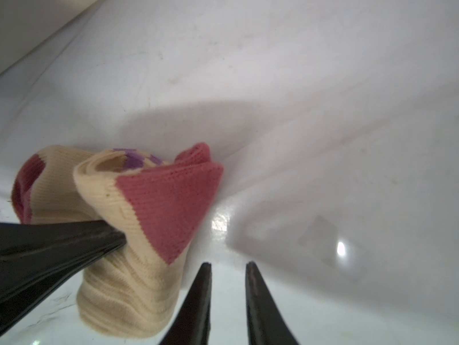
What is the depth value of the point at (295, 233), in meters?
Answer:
Measured from the camera, the point at (295, 233) is 0.101 meters away.
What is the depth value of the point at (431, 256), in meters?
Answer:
Measured from the camera, the point at (431, 256) is 0.085 meters away.
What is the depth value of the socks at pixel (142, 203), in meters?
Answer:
Measured from the camera, the socks at pixel (142, 203) is 0.073 meters away.
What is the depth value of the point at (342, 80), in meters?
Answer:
Measured from the camera, the point at (342, 80) is 0.080 meters away.
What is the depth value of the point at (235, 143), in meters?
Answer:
Measured from the camera, the point at (235, 143) is 0.098 meters away.
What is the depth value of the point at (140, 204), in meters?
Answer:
Measured from the camera, the point at (140, 204) is 0.073 meters away.
